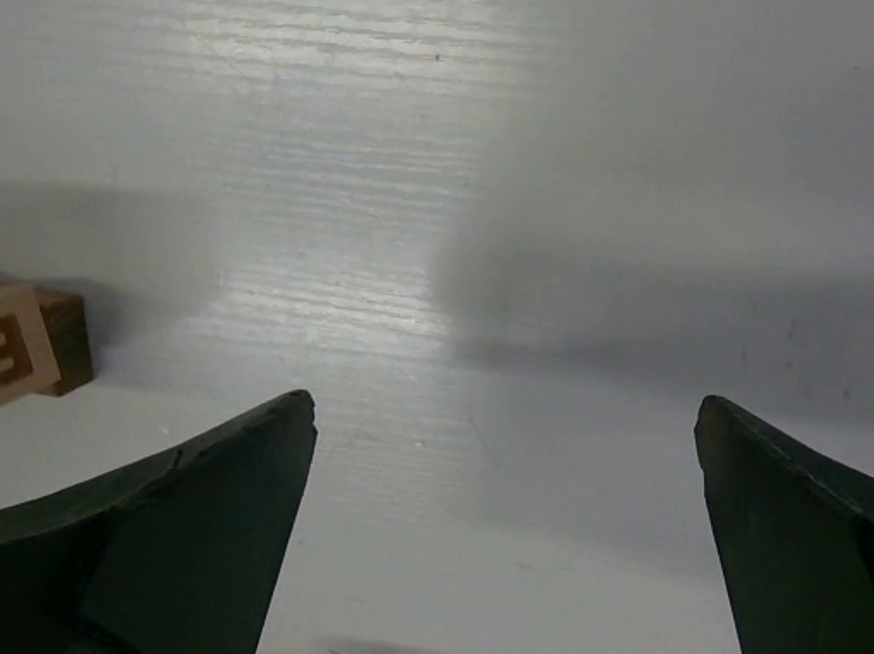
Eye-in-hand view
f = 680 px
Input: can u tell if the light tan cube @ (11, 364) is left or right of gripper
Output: Hmm, left.
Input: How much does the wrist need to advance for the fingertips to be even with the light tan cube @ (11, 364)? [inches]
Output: Roughly 1.1 in ahead of the tips.
